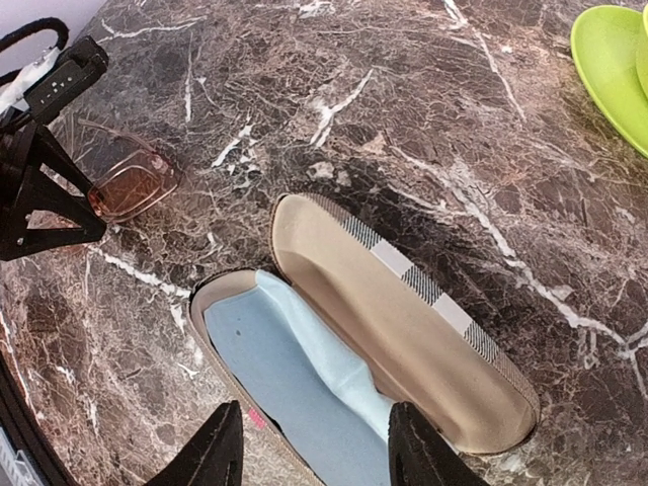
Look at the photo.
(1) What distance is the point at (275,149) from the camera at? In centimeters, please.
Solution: about 22.0 cm
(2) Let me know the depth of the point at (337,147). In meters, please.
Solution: about 0.208 m
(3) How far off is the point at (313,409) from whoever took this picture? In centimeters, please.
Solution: about 14.9 cm
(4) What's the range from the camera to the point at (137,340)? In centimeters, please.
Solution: about 21.6 cm
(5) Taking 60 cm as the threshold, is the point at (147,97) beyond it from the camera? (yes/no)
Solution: no
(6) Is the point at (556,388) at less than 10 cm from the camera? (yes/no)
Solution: no
